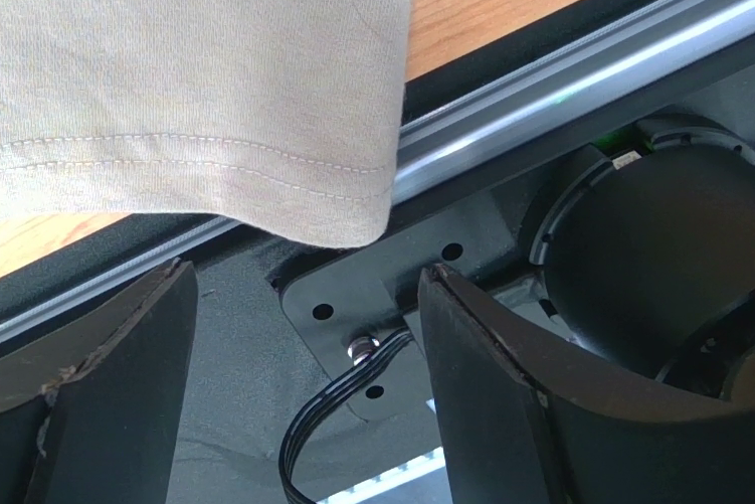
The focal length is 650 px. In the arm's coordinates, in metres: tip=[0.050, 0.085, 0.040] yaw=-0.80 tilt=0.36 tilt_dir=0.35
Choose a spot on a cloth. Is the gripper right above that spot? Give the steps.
Cloth: at (6, 30)
Spot straight below the gripper: (290, 215)
Gap right in the picture ≈ -0.062 m
Gap up in the picture ≈ 0.052 m
Picture right, in the arm's axes = (cos(yaw), sin(yaw)) = (cos(-0.80), sin(-0.80)) = (0.697, -0.717)
Picture up, in the arm's axes = (-sin(yaw), cos(yaw)) = (0.717, 0.697)
Move = gap right · picture right + gap up · picture up = -0.062 · (0.697, -0.717) + 0.052 · (0.717, 0.697) = (-0.006, 0.081) m
Target = tip + move = (0.050, 0.085) + (-0.006, 0.081) = (0.044, 0.166) m
Distance to move = √((-0.006)² + 0.081²) = 0.081 m
Lined up (within 0.02 m)? 0.081 ≥ 0.02, so no
